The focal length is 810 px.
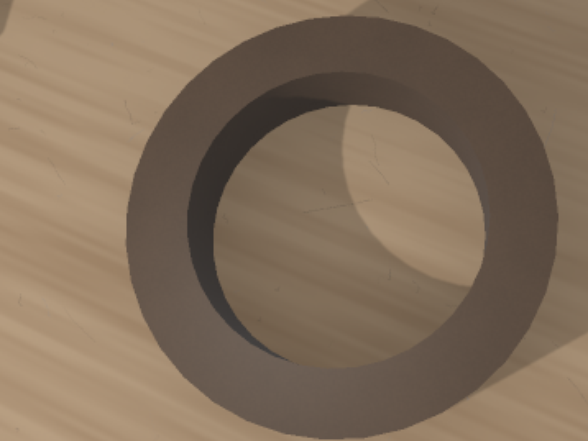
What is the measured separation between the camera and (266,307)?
0.730 ft

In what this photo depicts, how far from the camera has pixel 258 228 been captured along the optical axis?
8.98 inches

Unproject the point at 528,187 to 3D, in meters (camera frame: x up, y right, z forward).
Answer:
(0.008, 0.057, 0.193)

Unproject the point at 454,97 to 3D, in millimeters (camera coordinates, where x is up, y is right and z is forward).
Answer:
(31, 41, 201)

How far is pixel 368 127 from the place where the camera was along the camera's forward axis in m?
0.229

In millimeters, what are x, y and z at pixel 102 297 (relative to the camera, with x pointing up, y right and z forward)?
(-22, -54, 232)

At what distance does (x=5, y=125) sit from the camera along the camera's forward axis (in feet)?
0.821

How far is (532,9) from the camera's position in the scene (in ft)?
0.749

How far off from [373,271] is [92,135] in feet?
0.309

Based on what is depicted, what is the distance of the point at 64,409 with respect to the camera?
8.91 inches

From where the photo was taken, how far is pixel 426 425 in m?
0.208

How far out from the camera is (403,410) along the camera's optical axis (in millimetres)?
187

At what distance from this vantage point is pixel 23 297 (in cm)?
23.6
